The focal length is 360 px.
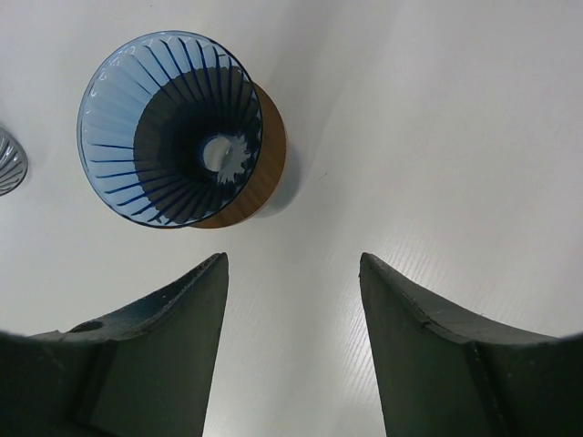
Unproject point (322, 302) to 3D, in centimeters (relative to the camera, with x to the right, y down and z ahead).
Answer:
(2.7, 8.2, 35.6)

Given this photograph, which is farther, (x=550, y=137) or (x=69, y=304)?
(x=69, y=304)

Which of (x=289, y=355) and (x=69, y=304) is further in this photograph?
(x=69, y=304)

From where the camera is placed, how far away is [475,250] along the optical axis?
0.335 m

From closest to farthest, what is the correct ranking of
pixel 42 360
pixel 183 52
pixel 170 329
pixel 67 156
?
pixel 42 360, pixel 170 329, pixel 183 52, pixel 67 156

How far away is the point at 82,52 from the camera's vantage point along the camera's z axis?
15.13 inches

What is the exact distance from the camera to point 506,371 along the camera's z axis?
1.93 inches

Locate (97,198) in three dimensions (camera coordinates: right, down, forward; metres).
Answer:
(-0.216, -0.024, 0.386)

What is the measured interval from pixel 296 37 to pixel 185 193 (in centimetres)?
22.5

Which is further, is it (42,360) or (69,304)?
(69,304)

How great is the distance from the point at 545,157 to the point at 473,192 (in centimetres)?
7.1

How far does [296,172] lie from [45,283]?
31.1 cm

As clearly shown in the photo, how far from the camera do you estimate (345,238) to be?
0.351m

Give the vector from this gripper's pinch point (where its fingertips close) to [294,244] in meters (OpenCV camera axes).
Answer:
(0.000, 0.007, 0.209)

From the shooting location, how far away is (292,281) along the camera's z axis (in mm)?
359

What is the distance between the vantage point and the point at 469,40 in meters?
0.330

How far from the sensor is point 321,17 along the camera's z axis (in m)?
0.348

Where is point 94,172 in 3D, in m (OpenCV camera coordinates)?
(-0.101, -0.024, 0.176)

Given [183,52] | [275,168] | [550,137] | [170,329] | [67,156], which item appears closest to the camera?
[170,329]

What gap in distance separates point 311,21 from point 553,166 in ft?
0.874

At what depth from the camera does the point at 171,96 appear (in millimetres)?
209

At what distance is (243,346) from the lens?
36.8 cm

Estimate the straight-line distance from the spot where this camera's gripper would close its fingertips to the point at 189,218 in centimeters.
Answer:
6.1

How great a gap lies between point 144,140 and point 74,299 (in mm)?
274

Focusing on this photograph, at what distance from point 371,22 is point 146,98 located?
0.243m

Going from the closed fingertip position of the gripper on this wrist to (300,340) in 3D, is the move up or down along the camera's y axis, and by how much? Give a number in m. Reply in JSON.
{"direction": "down", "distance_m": 0.105}

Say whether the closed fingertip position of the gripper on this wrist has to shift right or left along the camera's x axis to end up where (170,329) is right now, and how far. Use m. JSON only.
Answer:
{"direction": "left", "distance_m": 0.028}
